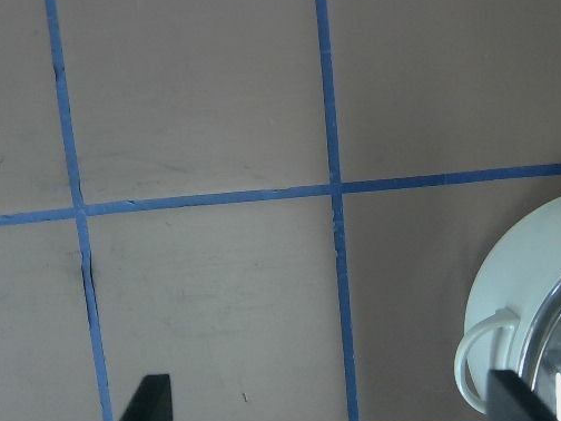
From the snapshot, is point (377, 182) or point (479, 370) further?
point (377, 182)

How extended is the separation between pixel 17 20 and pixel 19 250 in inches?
8.37

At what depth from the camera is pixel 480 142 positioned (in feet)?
1.49

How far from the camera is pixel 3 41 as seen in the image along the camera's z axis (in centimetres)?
46.7

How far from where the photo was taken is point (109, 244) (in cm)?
48.9

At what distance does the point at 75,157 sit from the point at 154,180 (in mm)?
77

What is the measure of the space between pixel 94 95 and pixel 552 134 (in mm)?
412

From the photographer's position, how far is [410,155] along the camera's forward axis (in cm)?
45.9

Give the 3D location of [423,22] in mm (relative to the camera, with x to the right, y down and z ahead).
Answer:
(124, -163, 441)

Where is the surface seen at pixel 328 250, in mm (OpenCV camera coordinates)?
(45, 36, 477)

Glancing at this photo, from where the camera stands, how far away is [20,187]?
487 millimetres

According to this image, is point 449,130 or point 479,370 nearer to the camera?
point 479,370

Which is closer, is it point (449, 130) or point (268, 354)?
point (449, 130)

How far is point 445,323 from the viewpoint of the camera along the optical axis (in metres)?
0.48

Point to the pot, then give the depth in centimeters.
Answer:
(514, 296), 36.9 centimeters

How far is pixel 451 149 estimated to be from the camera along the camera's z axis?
1.497 ft

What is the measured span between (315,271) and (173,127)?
0.610ft

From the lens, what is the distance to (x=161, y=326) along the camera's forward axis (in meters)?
0.50
